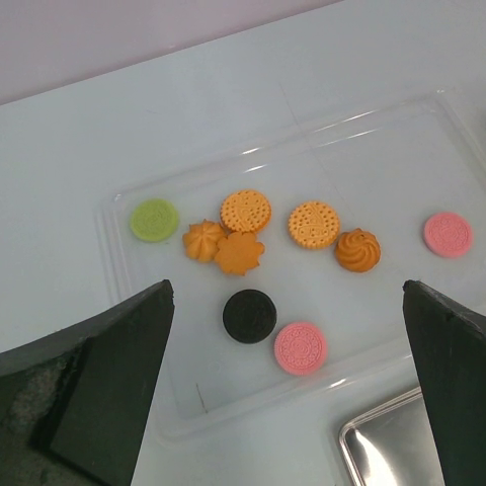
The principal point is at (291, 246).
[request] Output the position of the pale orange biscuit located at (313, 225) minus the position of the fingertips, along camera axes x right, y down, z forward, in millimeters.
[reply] (23, -37, 220)
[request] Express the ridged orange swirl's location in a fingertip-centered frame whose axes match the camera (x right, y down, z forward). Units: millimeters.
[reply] (63, -16, 207)
